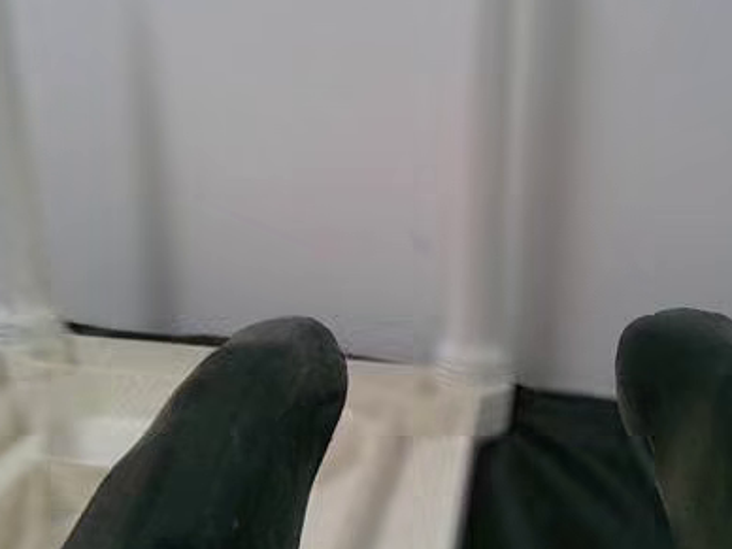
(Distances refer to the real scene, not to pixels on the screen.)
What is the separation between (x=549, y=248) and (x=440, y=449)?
6.76 inches

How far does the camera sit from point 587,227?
516 mm

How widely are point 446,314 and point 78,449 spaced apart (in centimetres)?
23.5

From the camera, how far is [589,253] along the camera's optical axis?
51.9 centimetres

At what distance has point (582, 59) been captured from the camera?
0.50m

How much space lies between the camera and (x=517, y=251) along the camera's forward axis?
0.53m

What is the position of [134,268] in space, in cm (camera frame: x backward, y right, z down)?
(-65.9, -19.5, -0.5)

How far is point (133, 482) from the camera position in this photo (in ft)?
0.21

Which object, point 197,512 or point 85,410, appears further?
point 85,410

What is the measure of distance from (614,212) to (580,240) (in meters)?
0.03

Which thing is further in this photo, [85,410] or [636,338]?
[85,410]

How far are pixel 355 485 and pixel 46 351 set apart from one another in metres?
0.25

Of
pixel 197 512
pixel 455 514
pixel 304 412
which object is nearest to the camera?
pixel 197 512

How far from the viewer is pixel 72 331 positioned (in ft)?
2.20

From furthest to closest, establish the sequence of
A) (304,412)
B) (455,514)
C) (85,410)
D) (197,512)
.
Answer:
(85,410) → (455,514) → (304,412) → (197,512)

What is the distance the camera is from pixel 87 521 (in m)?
0.06

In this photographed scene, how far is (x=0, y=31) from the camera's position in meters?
0.49

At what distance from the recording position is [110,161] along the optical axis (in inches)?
25.35

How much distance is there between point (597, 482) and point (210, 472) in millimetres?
405

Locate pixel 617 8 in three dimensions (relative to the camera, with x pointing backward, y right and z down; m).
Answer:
(-0.483, 0.163, -0.172)

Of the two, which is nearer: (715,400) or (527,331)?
(715,400)

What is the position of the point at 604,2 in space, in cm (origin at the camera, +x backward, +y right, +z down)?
(-48.5, 15.4, -17.6)

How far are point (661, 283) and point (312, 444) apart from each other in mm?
467
